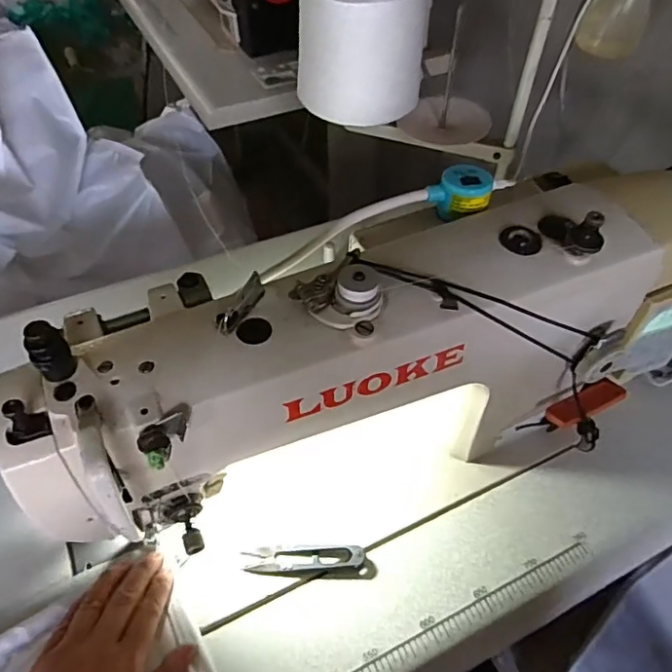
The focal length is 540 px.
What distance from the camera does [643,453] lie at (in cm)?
51.9

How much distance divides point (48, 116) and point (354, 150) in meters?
0.704

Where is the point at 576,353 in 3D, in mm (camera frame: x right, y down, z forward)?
(192, 14, 434)

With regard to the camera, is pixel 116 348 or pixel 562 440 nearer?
pixel 116 348

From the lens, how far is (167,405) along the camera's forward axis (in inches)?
11.64

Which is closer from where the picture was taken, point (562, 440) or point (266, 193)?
point (562, 440)

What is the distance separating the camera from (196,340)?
0.319 meters

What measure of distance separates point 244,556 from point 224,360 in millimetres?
221

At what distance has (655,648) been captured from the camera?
2.126 ft

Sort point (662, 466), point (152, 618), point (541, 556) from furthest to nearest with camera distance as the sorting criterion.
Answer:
point (662, 466) > point (541, 556) > point (152, 618)

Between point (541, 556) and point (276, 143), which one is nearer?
point (541, 556)

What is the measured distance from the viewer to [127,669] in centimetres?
36.5

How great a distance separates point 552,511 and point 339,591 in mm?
205

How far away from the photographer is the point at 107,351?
0.315 m

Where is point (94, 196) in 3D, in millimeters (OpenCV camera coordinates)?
(-535, -310, 1206)

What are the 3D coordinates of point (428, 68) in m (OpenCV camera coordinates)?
(0.192, -0.558, 1.134)

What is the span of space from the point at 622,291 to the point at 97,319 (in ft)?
1.225

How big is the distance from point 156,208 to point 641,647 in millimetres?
1028

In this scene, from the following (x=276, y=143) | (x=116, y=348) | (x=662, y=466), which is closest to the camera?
(x=116, y=348)

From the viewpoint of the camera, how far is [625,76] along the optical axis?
891 millimetres

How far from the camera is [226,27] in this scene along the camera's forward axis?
1174 millimetres

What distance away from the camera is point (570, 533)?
46.3 centimetres

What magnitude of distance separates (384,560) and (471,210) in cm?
29.5
